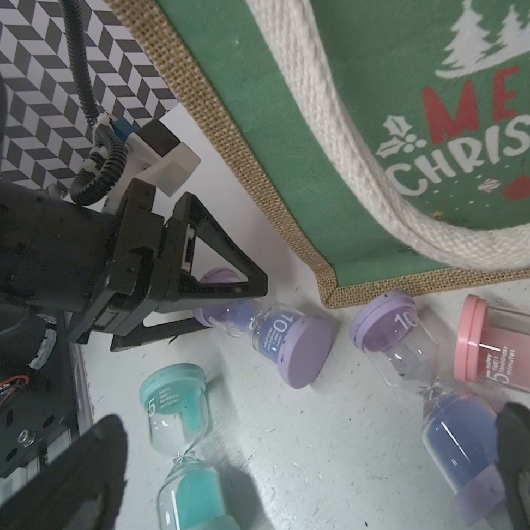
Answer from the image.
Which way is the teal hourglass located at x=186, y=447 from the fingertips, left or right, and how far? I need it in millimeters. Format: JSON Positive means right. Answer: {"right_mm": -66}
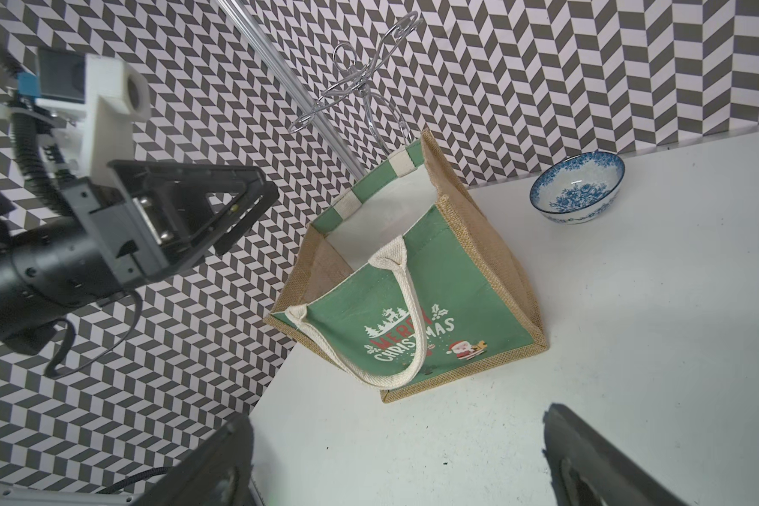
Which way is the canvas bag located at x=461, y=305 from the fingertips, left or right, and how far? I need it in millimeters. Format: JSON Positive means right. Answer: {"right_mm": 86}
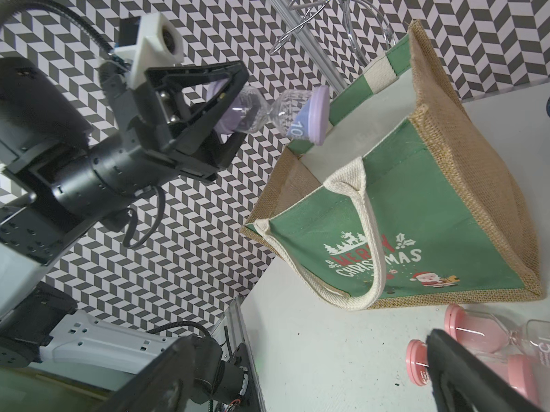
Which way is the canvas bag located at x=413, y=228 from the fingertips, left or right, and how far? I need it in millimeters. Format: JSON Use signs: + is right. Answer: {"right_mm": 109}
